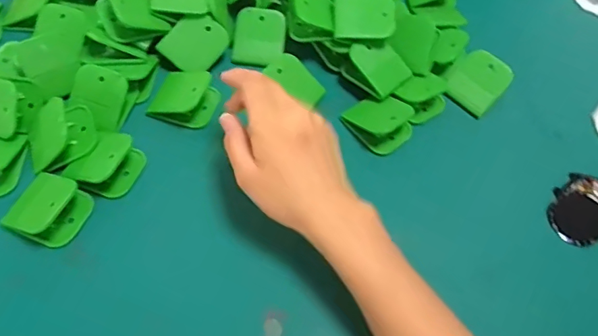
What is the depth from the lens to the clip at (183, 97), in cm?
44.7
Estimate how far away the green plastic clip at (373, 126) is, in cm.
45.1
